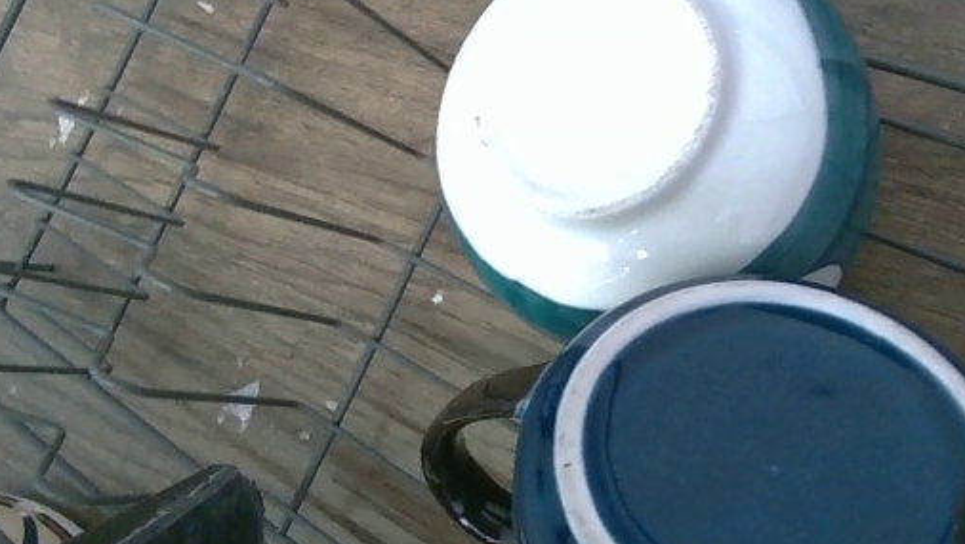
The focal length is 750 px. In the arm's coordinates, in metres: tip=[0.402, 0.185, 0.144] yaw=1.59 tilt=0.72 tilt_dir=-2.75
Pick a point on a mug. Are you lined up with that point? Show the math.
Mug: pixel (756, 539)
Spot straight below the gripper: (743, 456)
Gap right in the picture: about 0.015 m
Gap up in the picture: about -0.006 m
Picture right, in the arm's axes = (cos(yaw), sin(yaw)) = (cos(1.59), sin(1.59)) = (-0.019, 1.000)
Picture up, in the arm's axes = (-sin(yaw), cos(yaw)) = (-1.000, -0.019)
Move = gap right * picture right + gap up * picture up = 0.015 * (-0.019, 1.000) + (-0.006) * (-1.000, -0.019) = (0.006, 0.015) m
New position = tip + move = (0.402, 0.185) + (0.006, 0.015) = (0.408, 0.200) m
Length of the move = sqrt(0.006^2 + 0.015^2) = 0.016 m
Lined up (within 0.02 m)? 0.016 < 0.02, so yes
